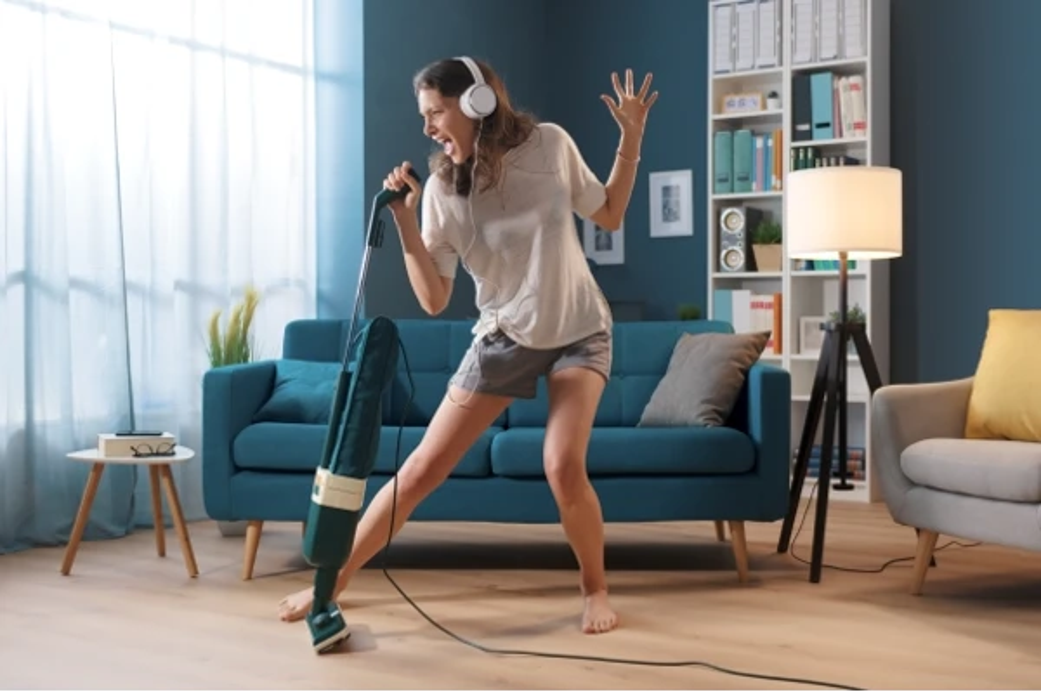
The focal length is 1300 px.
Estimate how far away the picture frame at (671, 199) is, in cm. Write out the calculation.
Endpoints: (670, 170), (671, 237)
Physical span ≈ 32.4 cm
Span in the image = √((671 - 670)² + (237 - 170)²) = 67 px
Distance = focal length · physical span / span in the image = 1300 · 32.4 / 67 = 628.7 cm
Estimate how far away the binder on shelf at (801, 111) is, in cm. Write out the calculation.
Endpoints: (802, 74), (801, 140)
Physical span ≈ 29.2 cm
Span in the image = √((802 - 801)² + (140 - 74)²) = 66 px
Distance = focal length · physical span / span in the image = 1300 · 29.2 / 66 = 575.2 cm
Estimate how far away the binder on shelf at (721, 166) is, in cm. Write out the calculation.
Endpoints: (722, 130), (722, 193)
Physical span ≈ 28.6 cm
Span in the image = 193 - 130 = 63 px
Distance = focal length · physical span / span in the image = 1300 · 28.6 / 63 = 590.2 cm
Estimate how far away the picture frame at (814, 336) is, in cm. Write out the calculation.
Endpoints: (814, 315), (810, 356)
Physical span ≈ 17.9 cm
Span in the image = √((814 - 810)² + (356 - 315)²) = 41 px
Distance = focal length · physical span / span in the image = 1300 · 17.9 / 41 = 567.6 cm
